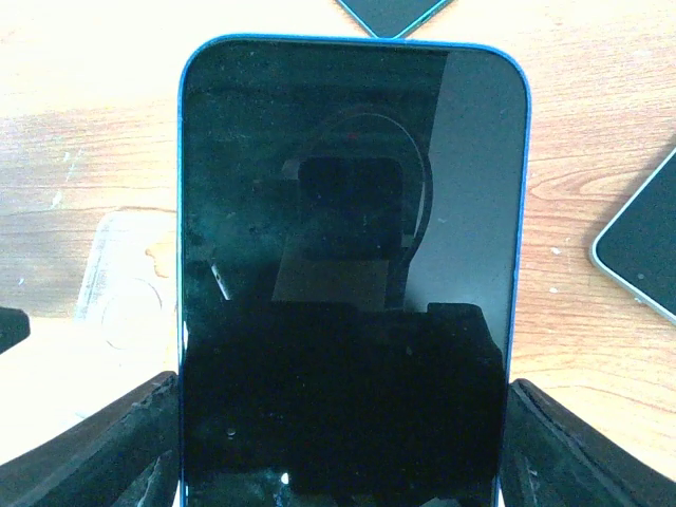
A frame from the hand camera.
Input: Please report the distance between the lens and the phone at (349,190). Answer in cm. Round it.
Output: 8cm
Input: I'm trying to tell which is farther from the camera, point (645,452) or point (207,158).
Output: Point (645,452)
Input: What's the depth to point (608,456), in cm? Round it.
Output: 6cm
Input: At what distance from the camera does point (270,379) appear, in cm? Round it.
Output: 8cm
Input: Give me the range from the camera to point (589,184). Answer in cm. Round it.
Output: 24cm
